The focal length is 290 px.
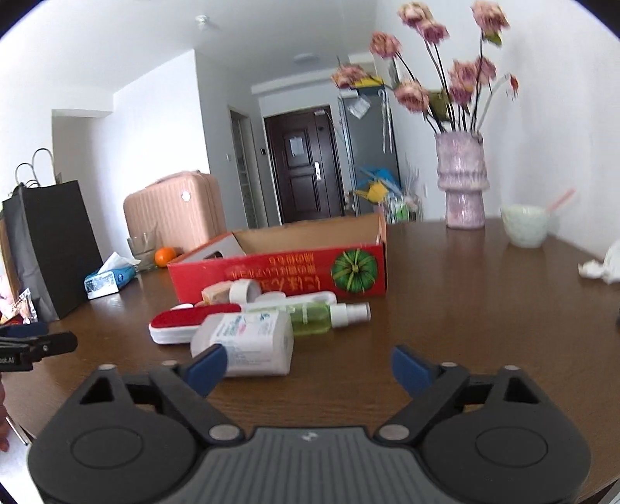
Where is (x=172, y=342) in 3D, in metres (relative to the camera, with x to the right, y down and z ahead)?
(-0.164, 0.074, 0.308)

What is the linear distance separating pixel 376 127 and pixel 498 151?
2.47 metres

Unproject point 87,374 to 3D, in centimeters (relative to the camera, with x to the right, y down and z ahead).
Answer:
(-27.9, 11.8, 26.4)

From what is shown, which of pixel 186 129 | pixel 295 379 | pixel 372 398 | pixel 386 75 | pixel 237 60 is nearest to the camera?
pixel 372 398

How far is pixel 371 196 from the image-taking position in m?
2.75

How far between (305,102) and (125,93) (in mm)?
2954

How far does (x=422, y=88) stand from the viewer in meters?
0.44

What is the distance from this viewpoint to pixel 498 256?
42.0 cm

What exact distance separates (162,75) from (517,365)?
3812 millimetres

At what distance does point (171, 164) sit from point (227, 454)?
3.41m

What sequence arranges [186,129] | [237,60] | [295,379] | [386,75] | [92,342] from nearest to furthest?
1. [295,379]
2. [92,342]
3. [386,75]
4. [186,129]
5. [237,60]

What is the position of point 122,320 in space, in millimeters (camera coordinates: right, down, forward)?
(-323, 70, 415)

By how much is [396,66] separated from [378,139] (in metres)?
1.11

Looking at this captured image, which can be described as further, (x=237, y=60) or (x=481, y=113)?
(x=237, y=60)

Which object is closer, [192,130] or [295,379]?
[295,379]

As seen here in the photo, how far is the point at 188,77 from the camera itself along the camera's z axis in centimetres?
239.3

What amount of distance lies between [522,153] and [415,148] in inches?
60.72

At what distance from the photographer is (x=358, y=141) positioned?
2917 mm

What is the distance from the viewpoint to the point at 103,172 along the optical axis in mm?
2901

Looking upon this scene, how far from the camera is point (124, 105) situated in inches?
100.72

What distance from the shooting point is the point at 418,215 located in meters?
2.16

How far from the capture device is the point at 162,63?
2.33m

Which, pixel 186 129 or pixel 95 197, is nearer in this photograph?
pixel 186 129
